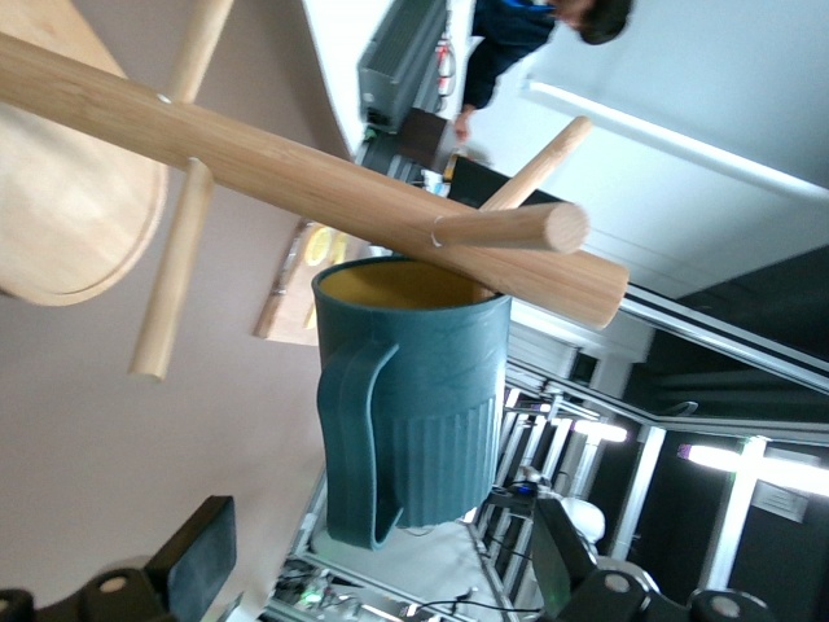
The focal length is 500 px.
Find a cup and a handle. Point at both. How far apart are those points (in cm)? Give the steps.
Cup: pixel (412, 353), depth: about 16.4 cm
Handle: pixel (364, 515), depth: about 16.9 cm
Gap across the image: about 5.7 cm
Depth gap = 16.9 - 16.4 = 0.5 cm
Distance = sqrt(gap across the image^2 + depth gap^2) = sqrt(5.7^2 + 0.5^2) = 5.7 cm
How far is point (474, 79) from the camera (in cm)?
188.5
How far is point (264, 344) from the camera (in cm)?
74.2
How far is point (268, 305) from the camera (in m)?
0.685
